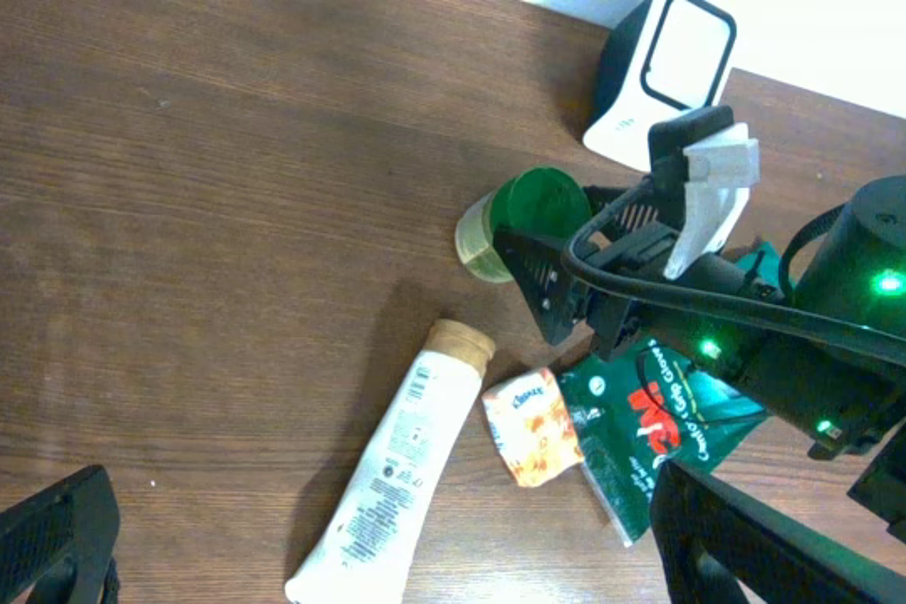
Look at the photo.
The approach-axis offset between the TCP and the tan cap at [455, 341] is twenty-five centimetres.
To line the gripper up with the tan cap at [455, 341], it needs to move five centimetres right.
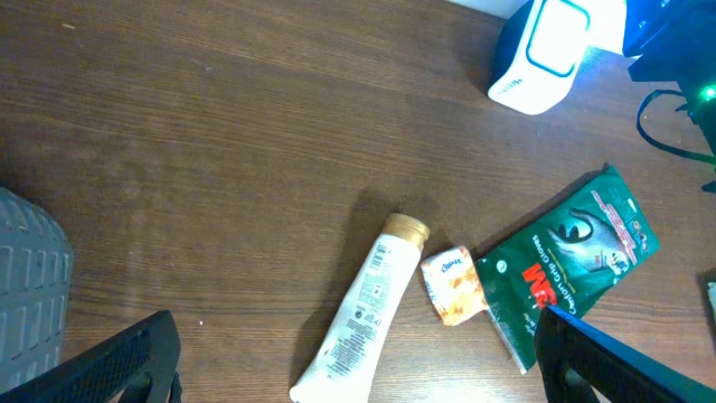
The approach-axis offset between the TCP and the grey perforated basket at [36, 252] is twelve centimetres.
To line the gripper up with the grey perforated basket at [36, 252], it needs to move twenty centimetres left.
